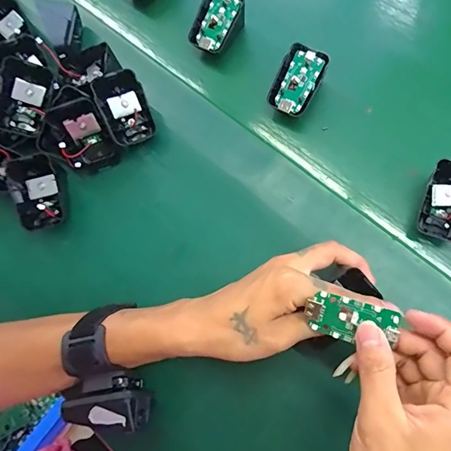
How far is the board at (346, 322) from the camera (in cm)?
26.5
